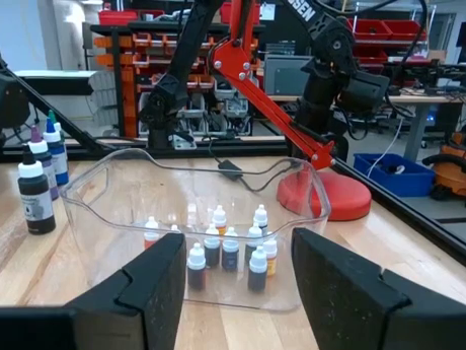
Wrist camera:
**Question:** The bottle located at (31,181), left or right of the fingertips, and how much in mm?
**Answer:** 238 left

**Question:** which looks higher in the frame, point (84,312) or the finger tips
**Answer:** the finger tips

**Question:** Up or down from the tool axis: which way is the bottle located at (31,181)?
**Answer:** down

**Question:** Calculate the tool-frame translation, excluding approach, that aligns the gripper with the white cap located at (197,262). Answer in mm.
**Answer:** 21 left; 117 down

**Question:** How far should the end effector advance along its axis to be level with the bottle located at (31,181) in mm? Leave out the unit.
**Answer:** 296

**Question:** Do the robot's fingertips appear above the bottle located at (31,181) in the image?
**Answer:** no

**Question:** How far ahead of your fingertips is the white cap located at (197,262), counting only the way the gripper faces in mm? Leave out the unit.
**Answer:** 161

